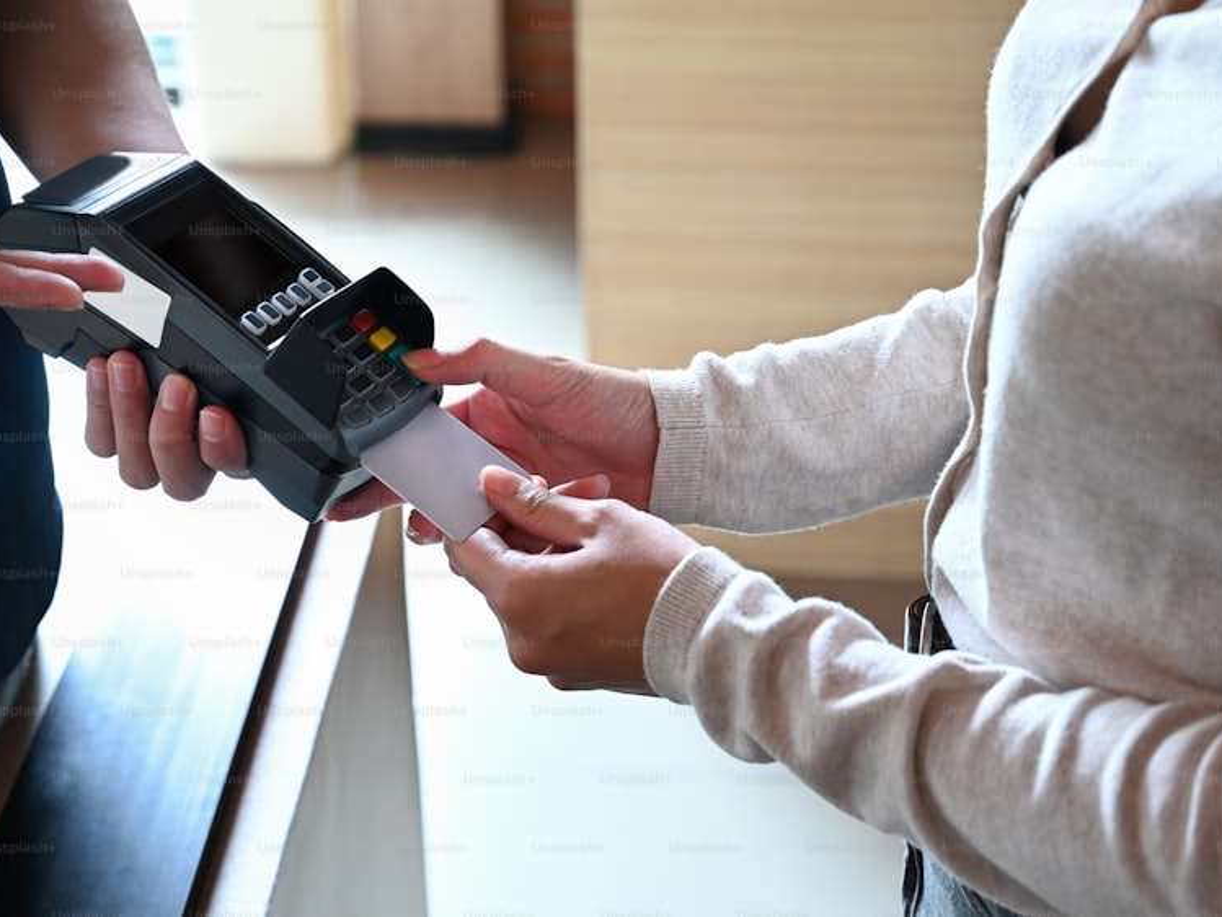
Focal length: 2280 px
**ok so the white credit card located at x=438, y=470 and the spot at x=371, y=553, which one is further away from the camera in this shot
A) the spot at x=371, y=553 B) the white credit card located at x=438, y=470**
A

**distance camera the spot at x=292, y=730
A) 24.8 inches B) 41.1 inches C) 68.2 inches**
B

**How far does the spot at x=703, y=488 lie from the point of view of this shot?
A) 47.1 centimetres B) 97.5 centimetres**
B

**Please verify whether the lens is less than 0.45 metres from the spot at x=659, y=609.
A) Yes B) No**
B

